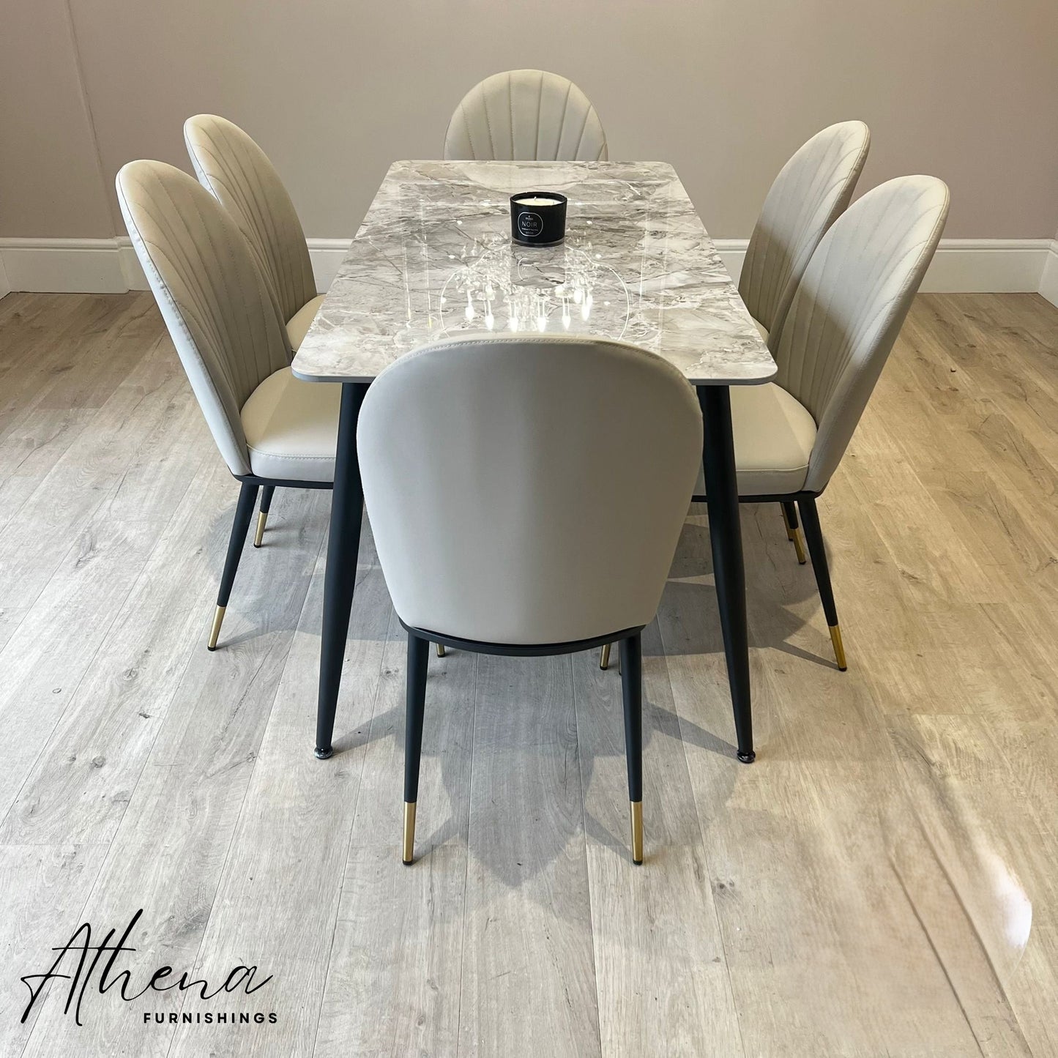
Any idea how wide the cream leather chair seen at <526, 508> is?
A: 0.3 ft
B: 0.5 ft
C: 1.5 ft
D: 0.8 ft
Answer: C
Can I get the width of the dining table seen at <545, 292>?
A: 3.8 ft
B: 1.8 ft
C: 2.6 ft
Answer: C
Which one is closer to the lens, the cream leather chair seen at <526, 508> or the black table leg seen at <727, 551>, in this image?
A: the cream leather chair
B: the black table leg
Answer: A
